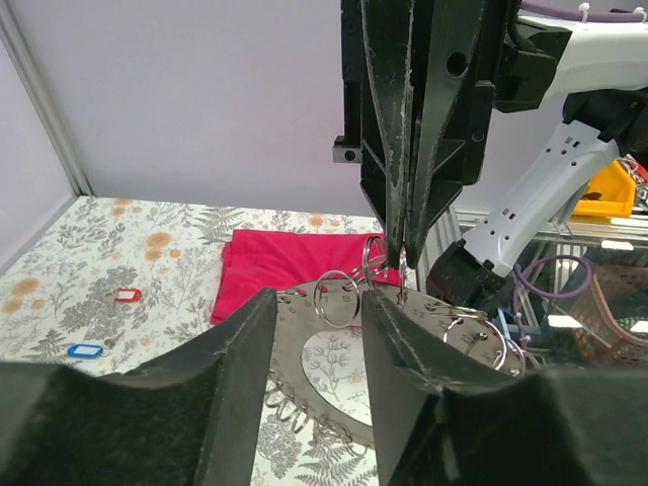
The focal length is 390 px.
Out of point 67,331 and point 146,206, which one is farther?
point 146,206

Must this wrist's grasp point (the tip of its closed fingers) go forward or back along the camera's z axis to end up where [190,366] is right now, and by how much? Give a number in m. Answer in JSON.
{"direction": "back", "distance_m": 0.074}

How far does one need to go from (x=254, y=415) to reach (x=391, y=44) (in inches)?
5.71

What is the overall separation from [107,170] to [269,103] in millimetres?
404

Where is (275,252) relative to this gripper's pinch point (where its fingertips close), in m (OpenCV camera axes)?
(-0.084, -0.011, 0.539)

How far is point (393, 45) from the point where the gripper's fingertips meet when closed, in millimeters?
104

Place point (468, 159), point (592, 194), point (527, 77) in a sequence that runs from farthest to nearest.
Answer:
point (592, 194)
point (527, 77)
point (468, 159)

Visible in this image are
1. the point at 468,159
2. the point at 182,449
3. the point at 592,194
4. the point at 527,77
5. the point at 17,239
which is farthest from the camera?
the point at 592,194

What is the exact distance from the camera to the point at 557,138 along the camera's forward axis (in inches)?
18.02

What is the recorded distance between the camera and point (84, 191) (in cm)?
87.5

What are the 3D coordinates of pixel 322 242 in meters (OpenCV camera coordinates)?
(-0.007, -0.010, 0.722)

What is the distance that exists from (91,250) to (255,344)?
2.374 ft

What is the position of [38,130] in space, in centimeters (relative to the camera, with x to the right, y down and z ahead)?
(-56.2, -23.1, 76.1)

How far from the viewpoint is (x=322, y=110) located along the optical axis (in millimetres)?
730

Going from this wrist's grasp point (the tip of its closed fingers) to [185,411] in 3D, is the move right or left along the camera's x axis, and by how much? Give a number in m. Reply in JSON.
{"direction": "left", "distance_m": 0.018}

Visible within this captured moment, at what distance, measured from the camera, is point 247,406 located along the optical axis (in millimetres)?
107

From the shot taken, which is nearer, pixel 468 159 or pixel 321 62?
pixel 468 159

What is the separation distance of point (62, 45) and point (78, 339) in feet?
1.697

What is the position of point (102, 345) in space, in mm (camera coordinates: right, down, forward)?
(-324, 141, 565)

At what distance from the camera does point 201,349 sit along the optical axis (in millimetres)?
86

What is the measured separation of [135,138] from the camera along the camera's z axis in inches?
31.37

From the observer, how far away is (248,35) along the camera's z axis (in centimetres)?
65.6

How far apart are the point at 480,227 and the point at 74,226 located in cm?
74.0

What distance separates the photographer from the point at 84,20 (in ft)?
2.161

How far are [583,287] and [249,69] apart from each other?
66.4 cm

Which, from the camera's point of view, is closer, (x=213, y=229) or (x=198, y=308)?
(x=198, y=308)

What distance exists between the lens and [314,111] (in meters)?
0.733
